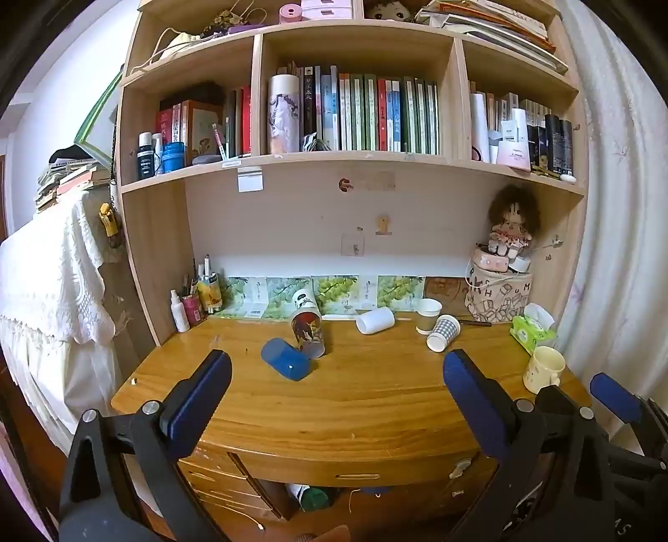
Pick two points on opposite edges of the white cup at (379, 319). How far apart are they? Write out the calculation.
True size ≈ 10.7 cm
Opposite edges: (357, 327), (393, 315)
Apparent size = √((393 - 357)² + (327 - 315)²) = 38 px
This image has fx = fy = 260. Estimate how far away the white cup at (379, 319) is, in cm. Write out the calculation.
Depth = focal length × true size / apparent size = 260 × 10.7 / 38 = 73.2 cm
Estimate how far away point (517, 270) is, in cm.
65.8
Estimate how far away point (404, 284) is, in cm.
81.7
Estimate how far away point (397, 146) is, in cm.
53.2
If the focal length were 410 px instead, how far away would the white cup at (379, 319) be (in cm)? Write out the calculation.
Depth = focal length × true size / apparent size = 410 × 10.7 / 38 = 115.4 cm
